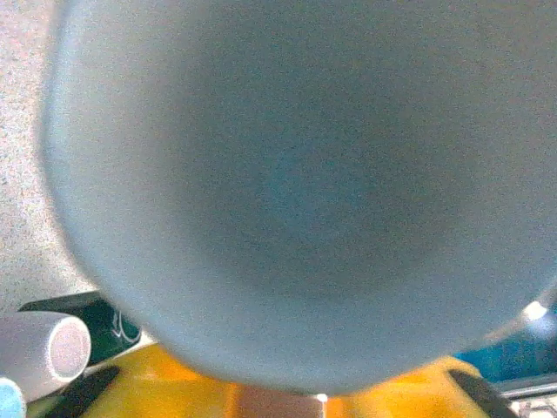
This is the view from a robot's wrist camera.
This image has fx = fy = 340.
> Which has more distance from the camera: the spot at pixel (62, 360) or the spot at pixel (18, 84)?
The spot at pixel (18, 84), by depth.
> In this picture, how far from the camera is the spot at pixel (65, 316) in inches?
12 inches.
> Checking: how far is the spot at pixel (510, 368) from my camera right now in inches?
The spot at pixel (510, 368) sits about 30 inches away.
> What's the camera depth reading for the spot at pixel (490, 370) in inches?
30 inches from the camera.
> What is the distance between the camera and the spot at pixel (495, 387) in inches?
Its depth is about 29 inches.
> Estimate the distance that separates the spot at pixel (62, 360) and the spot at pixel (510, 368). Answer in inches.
Somewhere around 35 inches.
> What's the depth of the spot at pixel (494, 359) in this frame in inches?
Somewhere near 30 inches.
